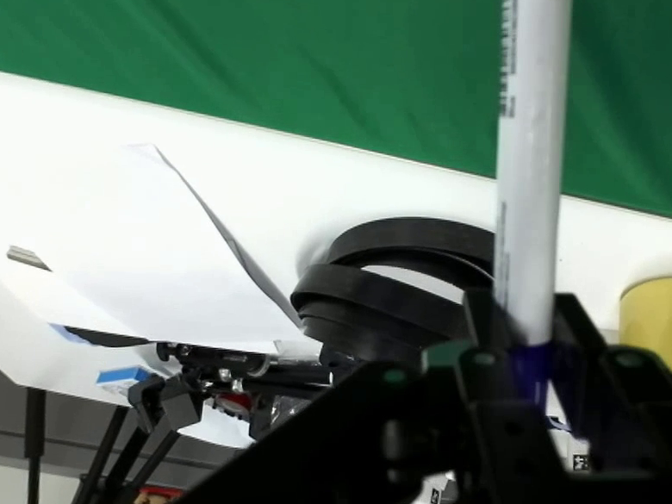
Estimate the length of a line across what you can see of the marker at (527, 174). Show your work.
True size: about 1.4 cm
Opposite edges: (497, 173), (560, 176)
Size in pixels = sqrt((560 - 497)^2 + (176 - 173)^2) = 63 px
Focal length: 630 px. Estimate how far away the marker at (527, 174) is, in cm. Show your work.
Distance from the camera = focal length * true size / size in pixels = 630 * 1.4 / 63 = 14.0 cm
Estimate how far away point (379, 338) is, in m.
0.477
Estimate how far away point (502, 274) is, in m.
0.152
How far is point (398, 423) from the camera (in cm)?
11.1
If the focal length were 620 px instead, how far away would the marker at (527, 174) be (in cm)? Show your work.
Distance from the camera = focal length * true size / size in pixels = 620 * 1.4 / 63 = 13.8 cm
